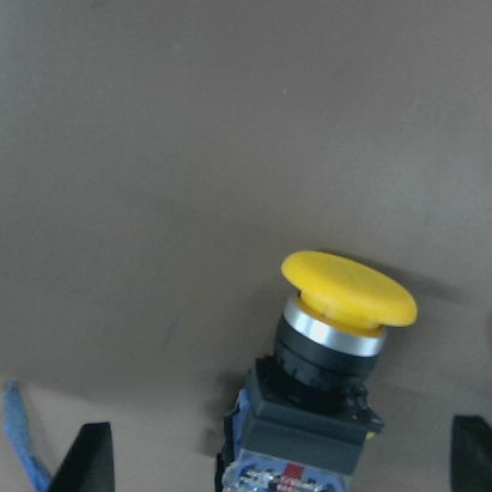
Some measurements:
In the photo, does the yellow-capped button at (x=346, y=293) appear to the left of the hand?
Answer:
No.
